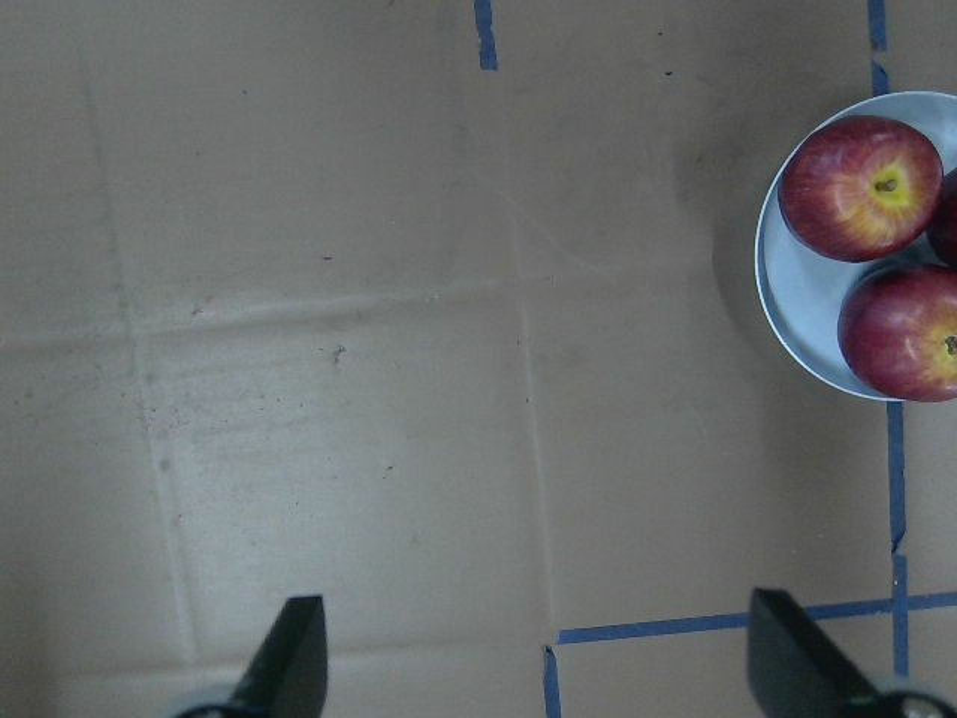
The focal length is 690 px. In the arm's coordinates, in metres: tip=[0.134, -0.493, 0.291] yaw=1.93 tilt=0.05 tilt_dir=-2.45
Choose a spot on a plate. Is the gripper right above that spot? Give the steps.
Plate: at (805, 284)
Going straight down, the gripper lands at: (511, 423)
Offset right in the picture ≈ 0.184 m
Offset up in the picture ≈ 0.087 m
Picture right, in the arm's axes = (cos(yaw), sin(yaw)) = (cos(1.93), sin(1.93)) = (-0.352, 0.936)
Picture up, in the arm's axes = (-sin(yaw), cos(yaw)) = (-0.936, -0.352)
Move = offset right × picture right + offset up × picture up = 0.184 × (-0.352, 0.936) + 0.087 × (-0.936, -0.352) = (-0.146, 0.142) m
New position = tip + move = (0.134, -0.493) + (-0.146, 0.142) = (-0.012, -0.351) m
Length of the move = √((-0.146)² + 0.142²) = 0.204 m
Lined up (within 0.02 m)? 0.204 ≥ 0.02, so no
